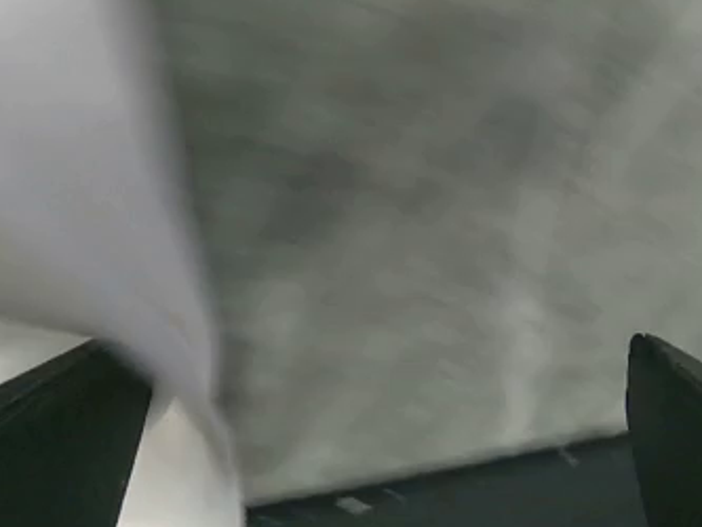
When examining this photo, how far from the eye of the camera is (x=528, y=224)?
206mm

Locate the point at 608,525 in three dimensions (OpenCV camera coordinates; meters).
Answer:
(0.098, 0.100, 0.308)

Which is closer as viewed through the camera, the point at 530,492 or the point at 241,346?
the point at 241,346

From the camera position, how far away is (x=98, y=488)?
0.131m

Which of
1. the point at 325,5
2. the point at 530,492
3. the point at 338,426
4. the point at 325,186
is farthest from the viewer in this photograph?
the point at 530,492

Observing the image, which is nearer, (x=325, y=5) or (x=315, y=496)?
(x=325, y=5)

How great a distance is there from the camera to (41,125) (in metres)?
0.148

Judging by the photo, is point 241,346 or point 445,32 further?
point 241,346

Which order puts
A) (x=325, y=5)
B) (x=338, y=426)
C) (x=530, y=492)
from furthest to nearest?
1. (x=530, y=492)
2. (x=338, y=426)
3. (x=325, y=5)

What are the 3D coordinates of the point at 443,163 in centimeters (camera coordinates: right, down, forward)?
(2.1, -2.3, 18.5)

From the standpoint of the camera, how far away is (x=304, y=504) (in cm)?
23.5

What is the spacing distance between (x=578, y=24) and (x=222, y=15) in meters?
0.079

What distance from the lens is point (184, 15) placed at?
14.5 cm

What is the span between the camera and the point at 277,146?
0.167 m

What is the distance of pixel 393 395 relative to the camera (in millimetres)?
223

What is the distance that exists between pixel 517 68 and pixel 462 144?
20 mm

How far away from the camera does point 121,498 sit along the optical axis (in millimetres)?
140

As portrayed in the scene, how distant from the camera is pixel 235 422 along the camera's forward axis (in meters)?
0.206

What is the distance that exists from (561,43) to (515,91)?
15mm

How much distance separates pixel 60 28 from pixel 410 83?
0.221 feet

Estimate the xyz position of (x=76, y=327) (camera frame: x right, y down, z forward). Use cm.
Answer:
(-5.6, 1.3, 17.4)

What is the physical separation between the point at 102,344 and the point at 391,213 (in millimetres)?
74

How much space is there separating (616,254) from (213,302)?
11.3 cm
